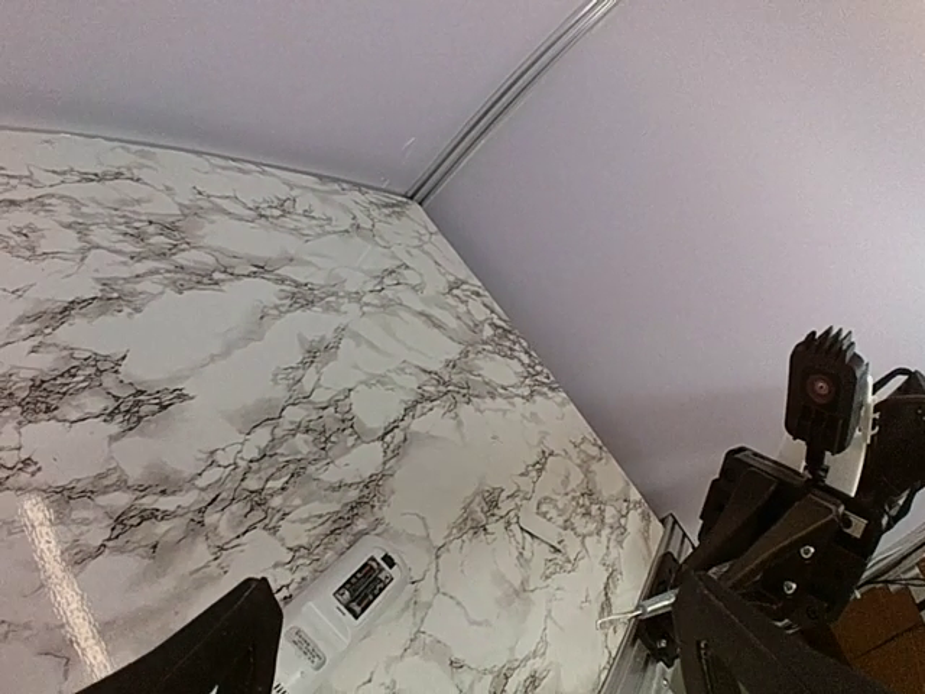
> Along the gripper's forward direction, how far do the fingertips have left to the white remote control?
10.7 centimeters.
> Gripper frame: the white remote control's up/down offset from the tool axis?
Down: 15.2 centimeters.
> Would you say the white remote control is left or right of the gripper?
Left.
